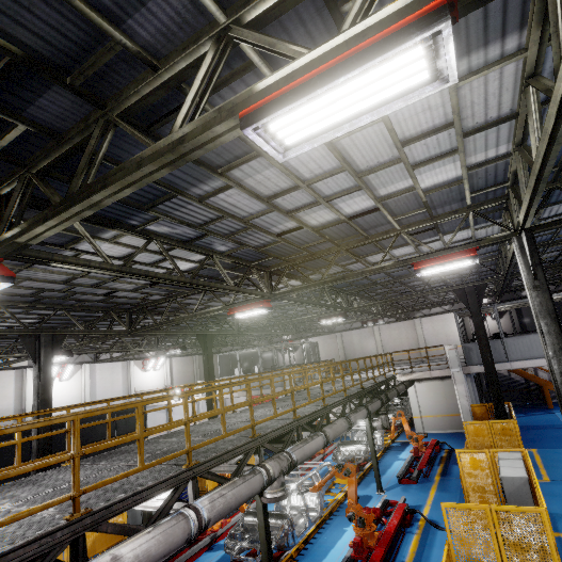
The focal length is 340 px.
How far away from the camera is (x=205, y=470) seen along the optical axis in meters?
6.50

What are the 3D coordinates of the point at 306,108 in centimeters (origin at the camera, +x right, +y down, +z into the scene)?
(21, -134, 268)

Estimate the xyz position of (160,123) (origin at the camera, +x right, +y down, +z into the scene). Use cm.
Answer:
(-158, -210, 470)

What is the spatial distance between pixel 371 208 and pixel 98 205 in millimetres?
6063

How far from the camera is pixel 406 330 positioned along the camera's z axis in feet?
101

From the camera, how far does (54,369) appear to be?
26012mm

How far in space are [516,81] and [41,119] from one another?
641 cm

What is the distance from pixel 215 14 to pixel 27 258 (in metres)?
4.80

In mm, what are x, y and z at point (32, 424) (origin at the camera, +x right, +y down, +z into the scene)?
(-3142, 1838, 4517)

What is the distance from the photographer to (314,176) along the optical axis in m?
6.59

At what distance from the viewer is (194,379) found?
38023mm

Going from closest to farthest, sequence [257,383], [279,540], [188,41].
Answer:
[188,41], [279,540], [257,383]

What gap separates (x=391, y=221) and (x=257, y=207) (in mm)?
3873

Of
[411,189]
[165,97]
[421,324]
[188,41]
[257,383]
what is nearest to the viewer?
[188,41]

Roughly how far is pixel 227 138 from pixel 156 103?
66.4 inches

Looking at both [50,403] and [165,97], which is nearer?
[165,97]

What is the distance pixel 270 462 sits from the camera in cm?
754

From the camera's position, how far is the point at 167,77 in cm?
389

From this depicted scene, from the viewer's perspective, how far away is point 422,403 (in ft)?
72.1

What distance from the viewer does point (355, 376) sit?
889 inches

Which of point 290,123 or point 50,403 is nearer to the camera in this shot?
point 290,123

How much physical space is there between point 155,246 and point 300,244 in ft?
13.3

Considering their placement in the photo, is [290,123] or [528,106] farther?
[528,106]
